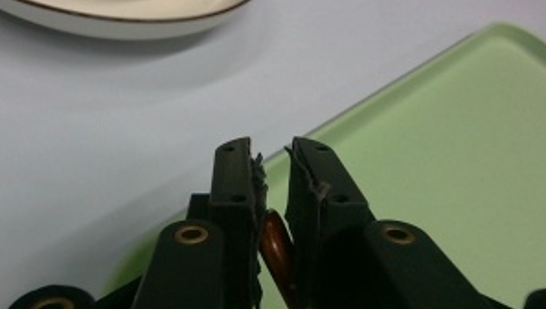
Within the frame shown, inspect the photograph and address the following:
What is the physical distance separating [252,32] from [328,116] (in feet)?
0.226

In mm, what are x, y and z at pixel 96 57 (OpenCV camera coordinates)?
(-84, -46, 182)

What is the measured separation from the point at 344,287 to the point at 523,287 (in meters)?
0.150

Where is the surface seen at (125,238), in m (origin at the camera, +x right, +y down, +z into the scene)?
(-0.053, 0.030, 0.138)

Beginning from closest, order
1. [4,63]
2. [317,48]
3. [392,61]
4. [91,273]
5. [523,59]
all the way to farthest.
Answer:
[91,273]
[4,63]
[317,48]
[392,61]
[523,59]

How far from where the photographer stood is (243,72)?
21.2 cm

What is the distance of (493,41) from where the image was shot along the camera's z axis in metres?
0.331

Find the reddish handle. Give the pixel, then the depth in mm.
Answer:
(278, 258), 93 mm

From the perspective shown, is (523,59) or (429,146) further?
(523,59)

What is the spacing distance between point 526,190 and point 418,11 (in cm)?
16.1

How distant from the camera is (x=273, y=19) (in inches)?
9.87

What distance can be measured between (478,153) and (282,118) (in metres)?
0.119

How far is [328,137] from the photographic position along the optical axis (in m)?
0.193

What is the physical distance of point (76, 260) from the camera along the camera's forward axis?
5.03 inches

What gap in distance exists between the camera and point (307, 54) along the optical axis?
24.1cm

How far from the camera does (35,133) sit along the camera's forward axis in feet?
0.487

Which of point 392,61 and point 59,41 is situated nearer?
point 59,41

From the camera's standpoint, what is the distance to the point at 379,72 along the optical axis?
0.841 ft
